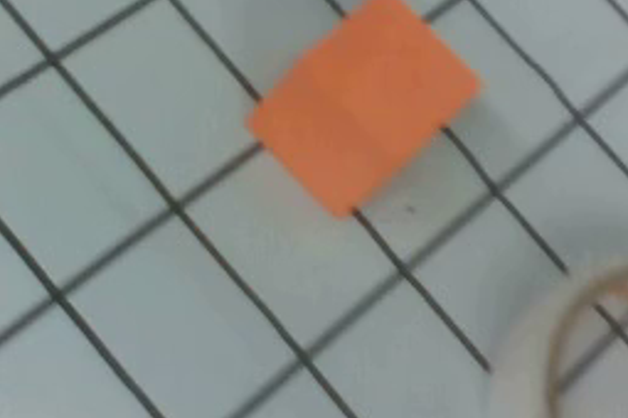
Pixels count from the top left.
Does the orange cube measure wider than 2 cm across? -> Yes
Compute the real length of the orange cube. Tell me briefly. -> Measured along its longest side, the orange cube is about 4.9 cm.
